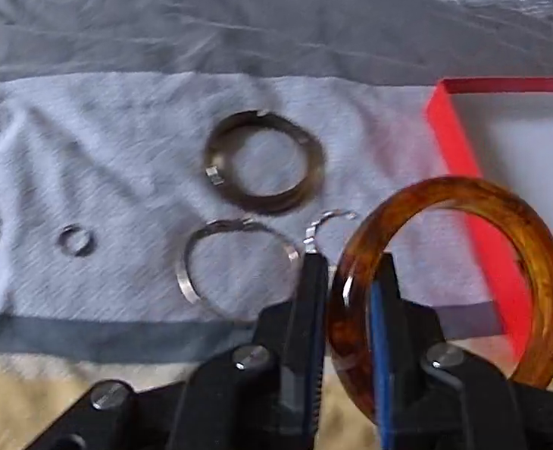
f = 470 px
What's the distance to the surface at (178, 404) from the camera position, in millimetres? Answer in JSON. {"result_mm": 76}
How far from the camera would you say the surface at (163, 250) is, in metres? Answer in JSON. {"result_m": 0.266}
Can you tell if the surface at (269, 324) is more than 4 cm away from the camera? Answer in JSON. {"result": true}
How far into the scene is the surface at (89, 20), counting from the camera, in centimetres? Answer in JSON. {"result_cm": 35.4}
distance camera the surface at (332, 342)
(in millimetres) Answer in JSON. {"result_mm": 114}
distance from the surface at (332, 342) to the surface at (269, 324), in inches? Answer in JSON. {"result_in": 0.9}
